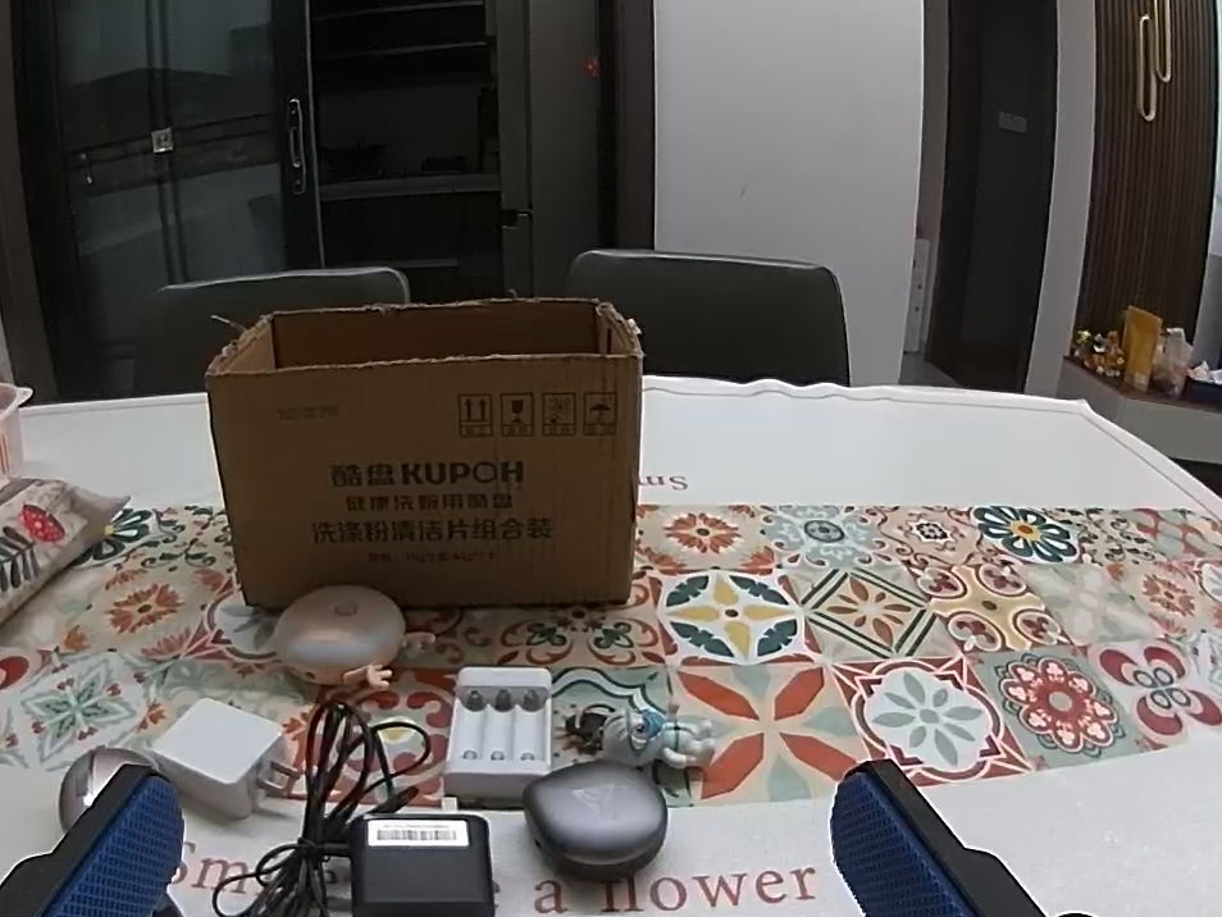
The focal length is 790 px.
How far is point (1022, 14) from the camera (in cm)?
210.2
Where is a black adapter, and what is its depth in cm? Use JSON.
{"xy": [416, 871], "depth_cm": 26.9}
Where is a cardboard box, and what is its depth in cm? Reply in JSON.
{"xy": [452, 455], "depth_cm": 41.4}
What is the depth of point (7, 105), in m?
1.416
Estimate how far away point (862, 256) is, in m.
1.508
